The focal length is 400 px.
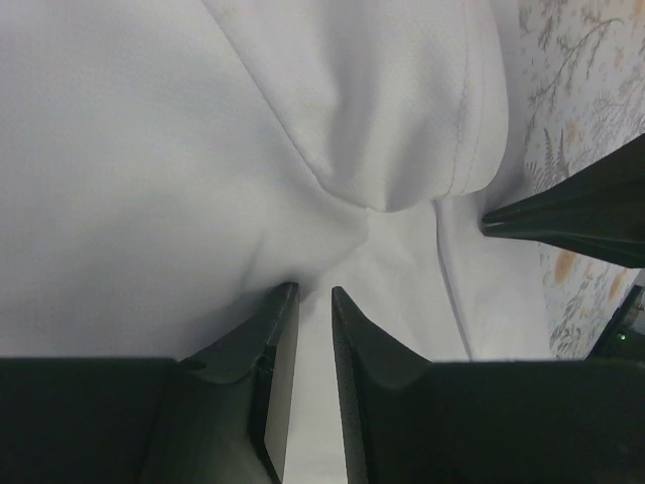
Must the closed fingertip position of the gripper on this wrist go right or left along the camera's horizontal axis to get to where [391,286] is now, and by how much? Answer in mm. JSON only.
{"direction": "right", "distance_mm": 38}

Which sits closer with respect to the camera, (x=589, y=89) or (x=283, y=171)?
(x=283, y=171)

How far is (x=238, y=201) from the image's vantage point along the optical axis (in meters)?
0.123

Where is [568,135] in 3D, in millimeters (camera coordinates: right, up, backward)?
(178, 77, -274)

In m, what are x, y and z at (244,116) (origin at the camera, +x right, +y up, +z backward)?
(-0.021, 0.038, -0.117)

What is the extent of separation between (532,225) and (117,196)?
0.191 meters

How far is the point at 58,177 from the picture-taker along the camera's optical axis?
0.094m

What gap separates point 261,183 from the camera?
0.127 m

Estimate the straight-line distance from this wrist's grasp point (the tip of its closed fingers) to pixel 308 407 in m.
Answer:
0.061

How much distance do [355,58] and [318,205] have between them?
0.050m

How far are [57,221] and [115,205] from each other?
0.53 inches

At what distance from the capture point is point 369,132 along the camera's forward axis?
0.123 m

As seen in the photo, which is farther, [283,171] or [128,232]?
[283,171]

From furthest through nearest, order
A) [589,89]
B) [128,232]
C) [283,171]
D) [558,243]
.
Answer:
[589,89] > [558,243] > [283,171] > [128,232]

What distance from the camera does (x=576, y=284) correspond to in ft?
1.268

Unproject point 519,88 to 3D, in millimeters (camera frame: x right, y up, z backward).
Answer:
(113, 87, -216)

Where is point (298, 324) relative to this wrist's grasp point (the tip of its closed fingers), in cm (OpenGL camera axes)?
(-0.5, -1.3, -0.7)

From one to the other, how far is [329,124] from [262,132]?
22 mm

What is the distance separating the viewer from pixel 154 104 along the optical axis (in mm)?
103

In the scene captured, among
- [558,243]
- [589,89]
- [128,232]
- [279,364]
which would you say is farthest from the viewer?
[589,89]

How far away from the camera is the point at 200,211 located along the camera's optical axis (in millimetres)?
117

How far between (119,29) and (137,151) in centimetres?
2.8

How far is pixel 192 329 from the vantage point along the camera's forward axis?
128 mm

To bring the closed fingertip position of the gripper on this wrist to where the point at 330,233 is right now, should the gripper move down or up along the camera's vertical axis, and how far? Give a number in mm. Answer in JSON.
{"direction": "up", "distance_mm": 23}

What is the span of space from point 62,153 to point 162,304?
0.161 ft

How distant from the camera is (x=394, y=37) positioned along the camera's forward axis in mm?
105

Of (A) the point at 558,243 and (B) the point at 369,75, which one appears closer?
(B) the point at 369,75
